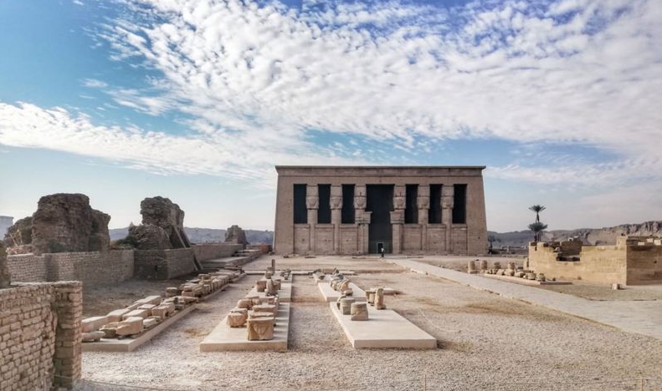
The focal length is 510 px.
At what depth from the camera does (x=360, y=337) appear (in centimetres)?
913

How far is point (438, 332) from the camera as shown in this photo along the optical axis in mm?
10379

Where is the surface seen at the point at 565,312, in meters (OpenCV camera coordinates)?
(5.67, 2.85, 12.32)

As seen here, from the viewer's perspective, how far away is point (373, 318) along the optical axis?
11.3 m

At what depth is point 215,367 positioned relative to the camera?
7.70 meters

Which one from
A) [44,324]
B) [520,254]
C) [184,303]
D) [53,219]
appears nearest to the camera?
[44,324]

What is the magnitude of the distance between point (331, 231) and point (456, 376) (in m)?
38.4

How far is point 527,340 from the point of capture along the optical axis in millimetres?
9563

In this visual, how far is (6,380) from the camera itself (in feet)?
18.1

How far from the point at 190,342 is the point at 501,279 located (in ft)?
54.7

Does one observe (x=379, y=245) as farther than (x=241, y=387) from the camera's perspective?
Yes

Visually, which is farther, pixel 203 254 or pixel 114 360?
pixel 203 254

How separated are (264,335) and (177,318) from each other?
367 cm

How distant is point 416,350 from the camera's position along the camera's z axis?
8803 millimetres

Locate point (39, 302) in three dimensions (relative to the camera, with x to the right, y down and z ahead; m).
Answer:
(-3.59, 1.33, 6.29)

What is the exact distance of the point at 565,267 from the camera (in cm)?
2234

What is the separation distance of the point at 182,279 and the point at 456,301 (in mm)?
11897

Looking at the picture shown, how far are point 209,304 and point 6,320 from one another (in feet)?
29.6

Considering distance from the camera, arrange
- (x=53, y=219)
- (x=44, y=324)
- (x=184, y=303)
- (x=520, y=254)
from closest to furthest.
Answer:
(x=44, y=324)
(x=184, y=303)
(x=53, y=219)
(x=520, y=254)

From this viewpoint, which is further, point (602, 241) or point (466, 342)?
point (602, 241)

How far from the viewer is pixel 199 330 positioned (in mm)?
10610

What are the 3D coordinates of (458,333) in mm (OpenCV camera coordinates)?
(2549, 2777, 10207)

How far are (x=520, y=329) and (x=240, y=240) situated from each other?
36.5 m
